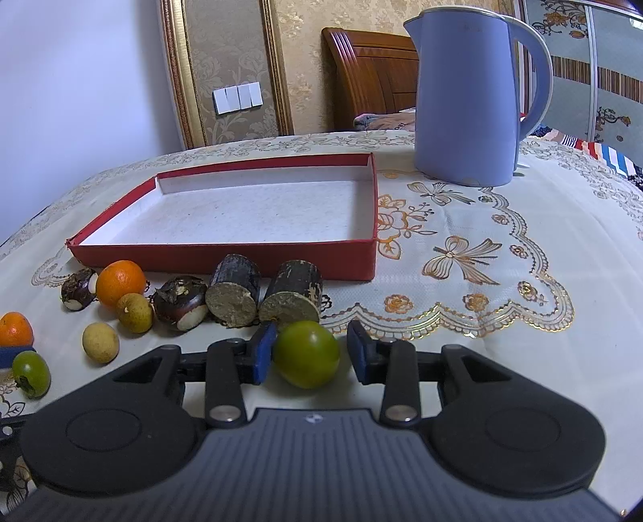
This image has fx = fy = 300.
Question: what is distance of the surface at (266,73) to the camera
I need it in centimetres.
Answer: 92.4

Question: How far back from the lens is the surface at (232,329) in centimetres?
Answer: 18.2

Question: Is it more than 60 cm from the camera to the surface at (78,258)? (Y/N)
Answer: N

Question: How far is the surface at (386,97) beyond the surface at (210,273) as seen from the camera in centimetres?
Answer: 92.9

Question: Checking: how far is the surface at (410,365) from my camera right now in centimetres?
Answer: 7.7

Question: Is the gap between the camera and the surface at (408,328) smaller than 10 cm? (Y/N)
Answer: N

